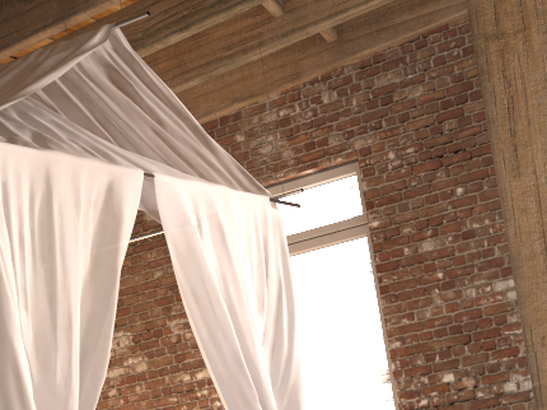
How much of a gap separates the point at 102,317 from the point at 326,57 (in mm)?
3494

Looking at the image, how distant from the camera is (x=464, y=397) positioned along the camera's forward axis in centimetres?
649

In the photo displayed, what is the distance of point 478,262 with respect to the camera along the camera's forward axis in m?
6.54

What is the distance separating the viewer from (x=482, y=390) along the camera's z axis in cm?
643

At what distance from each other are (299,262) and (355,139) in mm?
883

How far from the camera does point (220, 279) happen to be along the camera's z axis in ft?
15.7

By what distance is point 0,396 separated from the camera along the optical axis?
367 cm

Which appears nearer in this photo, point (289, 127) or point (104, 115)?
point (104, 115)

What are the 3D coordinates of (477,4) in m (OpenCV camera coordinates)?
(0.68, -0.67, 3.82)

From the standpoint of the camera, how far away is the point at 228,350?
15.3 feet

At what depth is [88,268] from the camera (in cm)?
417

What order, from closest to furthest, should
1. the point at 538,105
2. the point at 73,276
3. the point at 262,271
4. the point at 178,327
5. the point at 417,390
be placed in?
the point at 538,105 → the point at 73,276 → the point at 262,271 → the point at 417,390 → the point at 178,327

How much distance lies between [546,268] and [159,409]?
15.2 ft

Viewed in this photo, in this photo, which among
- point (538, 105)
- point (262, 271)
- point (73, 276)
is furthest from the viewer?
point (262, 271)

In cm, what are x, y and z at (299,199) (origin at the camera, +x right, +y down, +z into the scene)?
(17, -4, 740)

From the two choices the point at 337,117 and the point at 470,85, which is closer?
the point at 470,85

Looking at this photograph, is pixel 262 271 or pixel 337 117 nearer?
pixel 262 271

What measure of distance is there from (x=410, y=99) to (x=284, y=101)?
904 mm

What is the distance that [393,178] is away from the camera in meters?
6.92

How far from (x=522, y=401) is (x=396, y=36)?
2.33 metres

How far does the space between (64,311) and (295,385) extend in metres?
1.35

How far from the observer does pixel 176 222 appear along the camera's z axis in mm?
4601

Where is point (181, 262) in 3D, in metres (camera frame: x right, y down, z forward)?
(-0.36, 0.23, 4.61)
